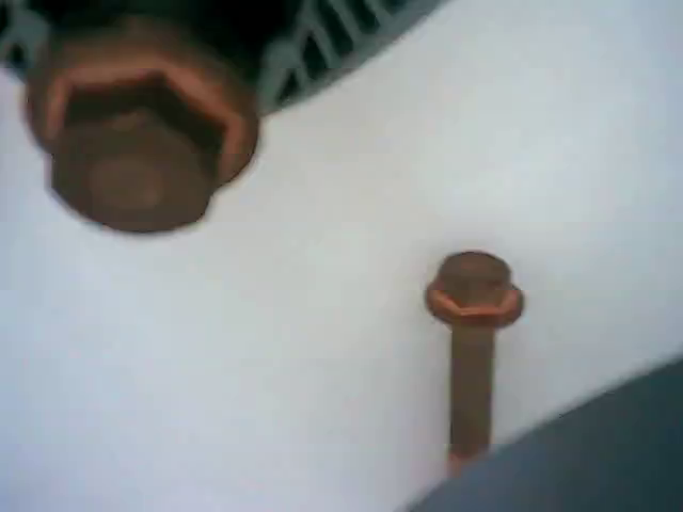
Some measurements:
(1) Distance of point (122,488) from the lens, in inches?
Solution: ~7.3 in
(2) For the log: distance between point (238,468) and point (237,461), in inches?
Solution: ~0.1 in
(3) Please report the distance between the lens and point (136,475). (in inches)
Solution: ~7.5 in
(4) What's the camera depth reading for point (239,495), in inches?
Solution: ~7.6 in
